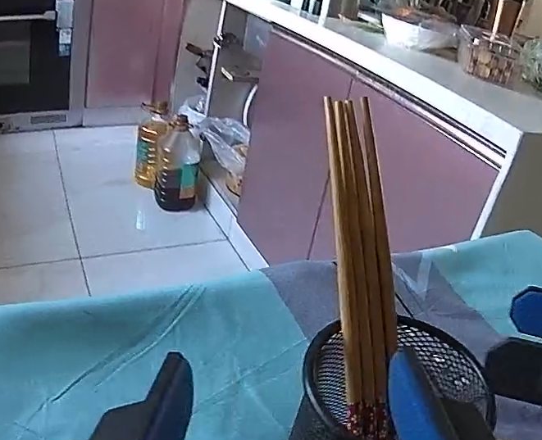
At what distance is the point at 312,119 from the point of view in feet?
3.846

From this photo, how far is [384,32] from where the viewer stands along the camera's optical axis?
3.847 feet

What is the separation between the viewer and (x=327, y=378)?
21.3 centimetres

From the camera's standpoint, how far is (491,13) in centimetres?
113.5

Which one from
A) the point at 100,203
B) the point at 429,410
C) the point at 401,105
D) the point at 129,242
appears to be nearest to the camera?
the point at 429,410

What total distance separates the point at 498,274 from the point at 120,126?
219.6 cm

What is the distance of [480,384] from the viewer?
0.206m

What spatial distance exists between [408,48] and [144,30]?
5.007ft

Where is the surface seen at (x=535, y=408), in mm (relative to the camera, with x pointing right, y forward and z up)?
(192, 313, -137)

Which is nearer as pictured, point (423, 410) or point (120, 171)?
point (423, 410)

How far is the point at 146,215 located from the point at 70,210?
0.279 meters

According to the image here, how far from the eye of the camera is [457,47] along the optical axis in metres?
1.026

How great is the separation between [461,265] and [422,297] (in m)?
0.081

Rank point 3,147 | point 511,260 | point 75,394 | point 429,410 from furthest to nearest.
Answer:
point 3,147 > point 511,260 > point 75,394 > point 429,410

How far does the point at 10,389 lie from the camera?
0.255 m

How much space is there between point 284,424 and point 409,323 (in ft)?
0.339

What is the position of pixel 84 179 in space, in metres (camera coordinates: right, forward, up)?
(-0.746, 1.919, 0.166)

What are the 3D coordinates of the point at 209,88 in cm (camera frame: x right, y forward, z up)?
(-22.2, 177.0, 47.2)

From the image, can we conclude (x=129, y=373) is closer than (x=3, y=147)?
Yes

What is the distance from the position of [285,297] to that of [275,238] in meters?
1.045

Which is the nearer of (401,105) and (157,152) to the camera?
(401,105)

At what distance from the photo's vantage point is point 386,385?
219mm

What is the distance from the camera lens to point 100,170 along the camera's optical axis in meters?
2.001
